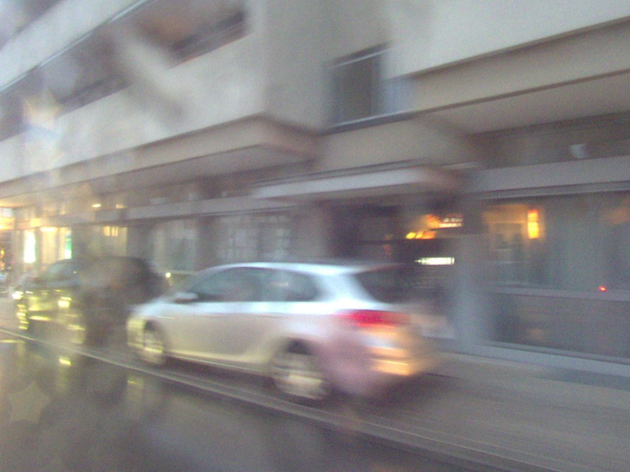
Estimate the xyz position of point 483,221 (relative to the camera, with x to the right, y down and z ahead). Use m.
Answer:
(2.39, -0.20, 7.28)

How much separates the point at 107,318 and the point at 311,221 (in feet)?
13.1

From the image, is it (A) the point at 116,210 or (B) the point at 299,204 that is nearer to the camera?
(B) the point at 299,204

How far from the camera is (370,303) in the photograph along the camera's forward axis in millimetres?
4811

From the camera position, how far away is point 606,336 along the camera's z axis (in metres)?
6.35

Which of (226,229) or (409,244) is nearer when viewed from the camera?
(409,244)

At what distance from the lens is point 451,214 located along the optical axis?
8.18m

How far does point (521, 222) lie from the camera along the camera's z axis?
716 centimetres

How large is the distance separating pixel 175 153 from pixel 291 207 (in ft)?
8.06

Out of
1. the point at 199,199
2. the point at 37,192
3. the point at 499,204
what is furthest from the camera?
the point at 37,192

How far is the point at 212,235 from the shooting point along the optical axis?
36.4ft

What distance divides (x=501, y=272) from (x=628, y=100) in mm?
2575

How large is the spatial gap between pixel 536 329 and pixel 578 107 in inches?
111

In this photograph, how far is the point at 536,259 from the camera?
274 inches

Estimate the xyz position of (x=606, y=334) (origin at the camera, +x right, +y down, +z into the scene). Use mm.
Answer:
(3551, 1179, 6348)

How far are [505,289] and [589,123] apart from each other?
7.69 ft

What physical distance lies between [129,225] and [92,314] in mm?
5614

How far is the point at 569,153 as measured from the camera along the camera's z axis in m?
6.64

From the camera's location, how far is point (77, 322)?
320 inches

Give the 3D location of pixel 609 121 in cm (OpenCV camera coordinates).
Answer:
(360, -137, 642)

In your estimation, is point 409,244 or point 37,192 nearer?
point 409,244

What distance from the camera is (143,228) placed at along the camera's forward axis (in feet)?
43.1

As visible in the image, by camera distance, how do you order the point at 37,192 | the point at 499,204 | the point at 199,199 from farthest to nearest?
1. the point at 37,192
2. the point at 199,199
3. the point at 499,204
